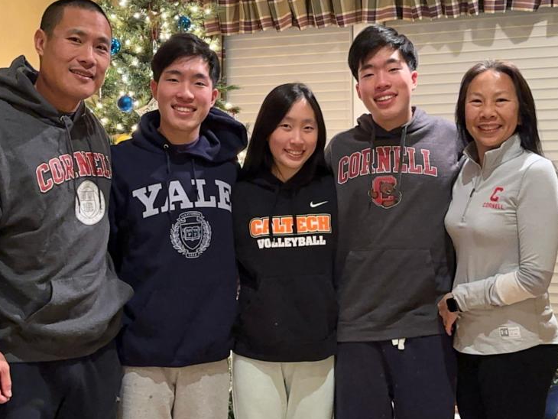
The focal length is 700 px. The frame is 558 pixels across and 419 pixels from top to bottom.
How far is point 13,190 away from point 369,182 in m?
0.95

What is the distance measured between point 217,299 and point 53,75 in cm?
71

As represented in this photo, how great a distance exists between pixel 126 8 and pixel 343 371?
1951 millimetres

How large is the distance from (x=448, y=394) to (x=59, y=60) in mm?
1343

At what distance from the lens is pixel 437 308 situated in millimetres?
1935

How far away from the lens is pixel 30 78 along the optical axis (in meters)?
1.80

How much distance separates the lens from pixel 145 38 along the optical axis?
3.09 m

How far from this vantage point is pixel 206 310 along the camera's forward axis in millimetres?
1862

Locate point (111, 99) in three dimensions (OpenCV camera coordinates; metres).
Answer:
(-0.73, -0.48, 3.04)

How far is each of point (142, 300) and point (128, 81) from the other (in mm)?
1474

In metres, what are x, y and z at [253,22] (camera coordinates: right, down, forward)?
(-0.13, -0.97, 3.67)

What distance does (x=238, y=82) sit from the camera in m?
3.92

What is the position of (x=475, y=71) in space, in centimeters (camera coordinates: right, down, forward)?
(55, -39, 198)

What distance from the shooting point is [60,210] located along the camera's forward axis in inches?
65.8

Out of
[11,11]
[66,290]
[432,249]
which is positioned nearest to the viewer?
[66,290]

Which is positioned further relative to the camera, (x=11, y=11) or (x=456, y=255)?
(x=11, y=11)

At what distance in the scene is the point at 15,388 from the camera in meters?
1.60

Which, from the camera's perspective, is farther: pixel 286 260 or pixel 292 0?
pixel 292 0

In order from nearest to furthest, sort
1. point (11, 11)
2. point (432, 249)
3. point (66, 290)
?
point (66, 290) < point (432, 249) < point (11, 11)

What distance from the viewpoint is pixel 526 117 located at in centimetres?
194

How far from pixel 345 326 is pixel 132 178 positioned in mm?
712

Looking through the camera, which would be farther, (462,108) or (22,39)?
(22,39)

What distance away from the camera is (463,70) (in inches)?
138
